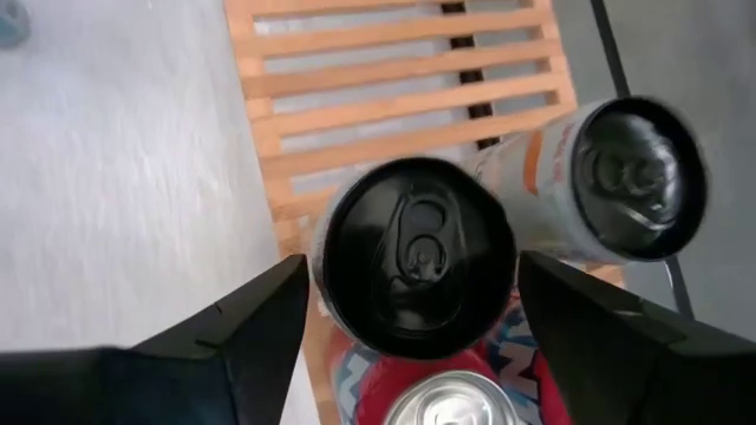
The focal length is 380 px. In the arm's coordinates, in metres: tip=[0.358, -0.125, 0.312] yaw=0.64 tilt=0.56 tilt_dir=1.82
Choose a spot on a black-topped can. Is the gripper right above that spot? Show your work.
Black-topped can: at (411, 250)
Where the gripper would land: (413, 278)
Gap right in the picture ≈ -0.003 m
Gap up in the picture ≈ 0.008 m
Picture right, in the arm's axes = (cos(yaw), sin(yaw)) = (cos(0.64), sin(0.64)) = (0.802, 0.597)
Picture up, in the arm's axes = (-sin(yaw), cos(yaw)) = (-0.597, 0.802)
Move = gap right * picture right + gap up * picture up = -0.003 * (0.802, 0.597) + 0.008 * (-0.597, 0.802) = (-0.007, 0.005) m
New position = tip + move = (0.358, -0.125) + (-0.007, 0.005) = (0.351, -0.120) m
Length of the move = sqrt((-0.007)^2 + 0.005^2) = 0.009 m
Lined up (within 0.02 m)? 0.009 < 0.02, so yes
